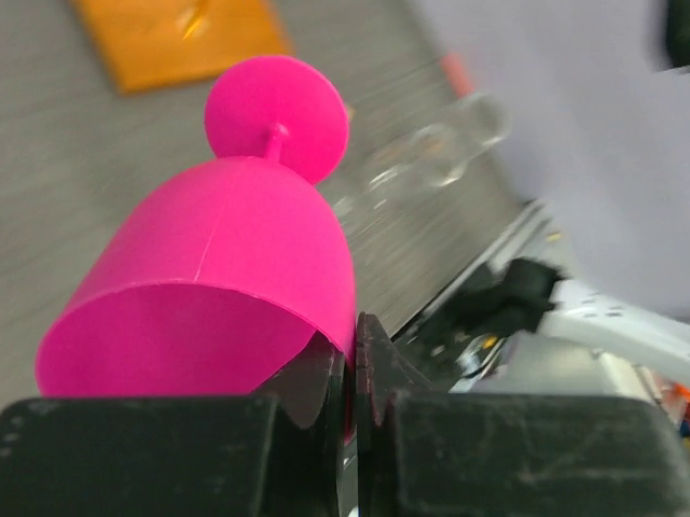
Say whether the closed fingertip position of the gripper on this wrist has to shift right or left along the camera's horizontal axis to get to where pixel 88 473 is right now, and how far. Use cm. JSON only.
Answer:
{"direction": "left", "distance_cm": 1.8}

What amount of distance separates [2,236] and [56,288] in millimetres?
58

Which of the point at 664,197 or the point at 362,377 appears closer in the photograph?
the point at 362,377

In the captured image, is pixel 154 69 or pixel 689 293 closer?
pixel 154 69

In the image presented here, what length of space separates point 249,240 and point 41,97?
0.43 metres

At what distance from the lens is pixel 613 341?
520 mm

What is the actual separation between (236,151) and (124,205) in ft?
0.84

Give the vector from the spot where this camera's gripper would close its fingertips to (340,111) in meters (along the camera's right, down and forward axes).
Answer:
(-0.003, -0.092, 0.084)

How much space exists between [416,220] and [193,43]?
359 mm

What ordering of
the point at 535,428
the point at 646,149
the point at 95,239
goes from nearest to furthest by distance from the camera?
the point at 535,428
the point at 95,239
the point at 646,149

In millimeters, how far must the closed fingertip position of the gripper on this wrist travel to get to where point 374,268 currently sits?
455

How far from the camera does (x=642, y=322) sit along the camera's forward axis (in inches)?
20.23

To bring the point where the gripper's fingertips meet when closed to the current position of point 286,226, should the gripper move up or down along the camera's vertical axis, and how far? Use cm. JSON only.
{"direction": "up", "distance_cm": 2.7}

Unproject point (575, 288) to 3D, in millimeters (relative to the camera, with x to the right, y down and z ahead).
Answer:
(275, 35, 547)

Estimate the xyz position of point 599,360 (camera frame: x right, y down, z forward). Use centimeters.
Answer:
(46.7, 18.7, 83.7)

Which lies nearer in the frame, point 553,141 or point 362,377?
point 362,377

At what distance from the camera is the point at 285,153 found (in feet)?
0.80

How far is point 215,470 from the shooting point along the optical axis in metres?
0.03

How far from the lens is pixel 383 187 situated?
638 millimetres

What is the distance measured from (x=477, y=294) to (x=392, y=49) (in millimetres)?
400

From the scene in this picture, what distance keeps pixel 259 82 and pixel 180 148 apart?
298mm

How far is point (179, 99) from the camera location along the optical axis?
503 mm

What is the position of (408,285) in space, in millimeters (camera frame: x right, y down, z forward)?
(86, 37, 630)

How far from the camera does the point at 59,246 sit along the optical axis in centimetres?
41.0

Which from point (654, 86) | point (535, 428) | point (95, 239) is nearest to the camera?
point (535, 428)

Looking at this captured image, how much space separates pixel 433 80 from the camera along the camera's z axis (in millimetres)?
762

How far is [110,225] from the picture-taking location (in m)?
0.44
